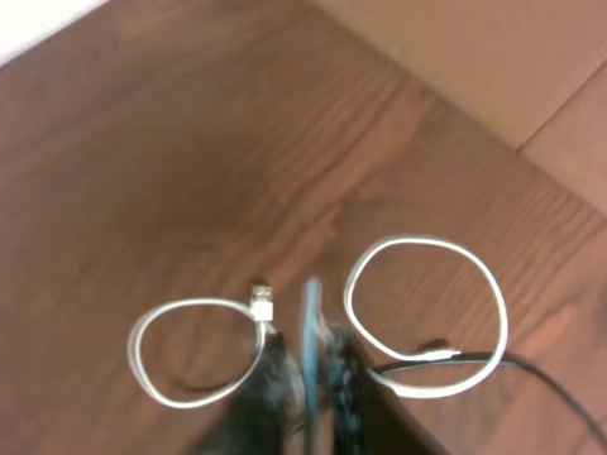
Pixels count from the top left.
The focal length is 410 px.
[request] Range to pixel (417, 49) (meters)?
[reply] 0.385 meters
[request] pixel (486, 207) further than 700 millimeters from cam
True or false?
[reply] false
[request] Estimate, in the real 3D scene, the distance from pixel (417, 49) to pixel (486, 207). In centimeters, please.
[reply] 16.1 centimeters
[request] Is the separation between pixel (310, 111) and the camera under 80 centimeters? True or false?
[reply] true
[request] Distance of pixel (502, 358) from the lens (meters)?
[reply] 0.311 meters
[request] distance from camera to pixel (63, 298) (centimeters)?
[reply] 31.2 centimeters
